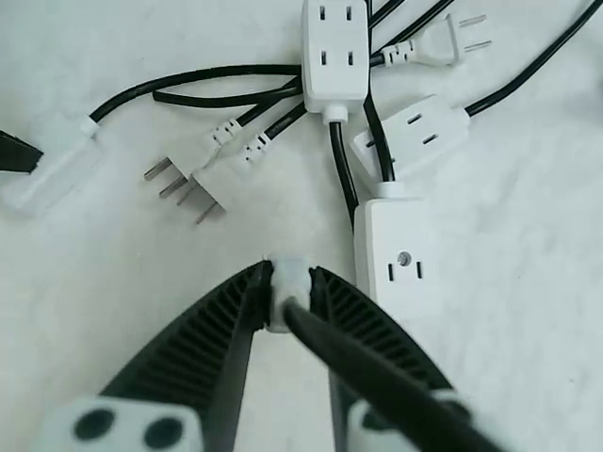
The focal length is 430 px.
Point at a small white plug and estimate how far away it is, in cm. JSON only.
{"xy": [285, 280], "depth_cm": 12.3}
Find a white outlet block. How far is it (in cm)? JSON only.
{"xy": [396, 250], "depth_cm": 17.4}
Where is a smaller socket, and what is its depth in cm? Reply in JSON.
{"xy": [415, 132], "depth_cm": 19.5}
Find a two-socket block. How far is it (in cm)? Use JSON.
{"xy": [335, 48], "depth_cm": 19.5}
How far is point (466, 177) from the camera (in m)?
0.206
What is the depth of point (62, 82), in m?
0.252
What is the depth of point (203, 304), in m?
0.110
